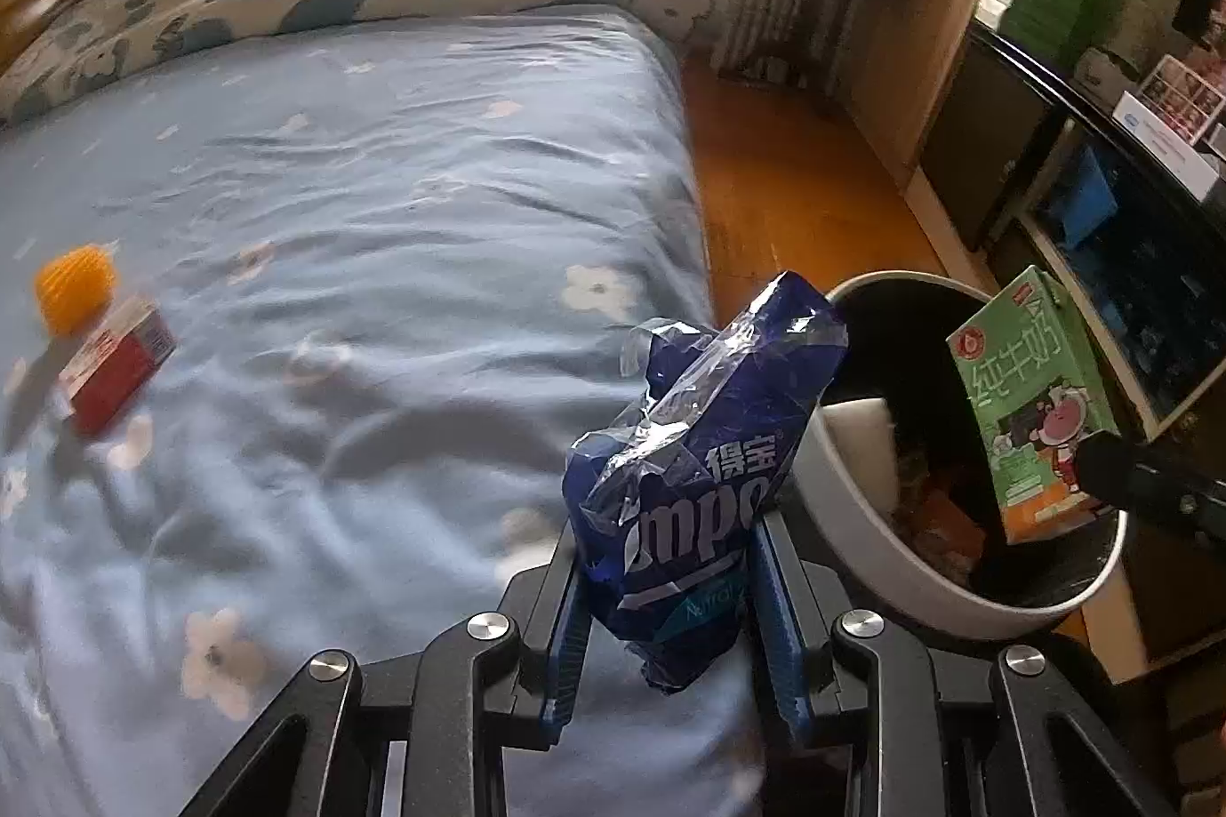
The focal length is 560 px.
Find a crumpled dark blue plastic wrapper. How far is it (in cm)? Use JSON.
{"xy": [703, 451], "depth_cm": 9.6}
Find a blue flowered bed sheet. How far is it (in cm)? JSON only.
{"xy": [356, 202], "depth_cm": 34.4}
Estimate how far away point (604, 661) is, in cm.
18.9
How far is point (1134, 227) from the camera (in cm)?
78.0
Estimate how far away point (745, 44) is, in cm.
184.0
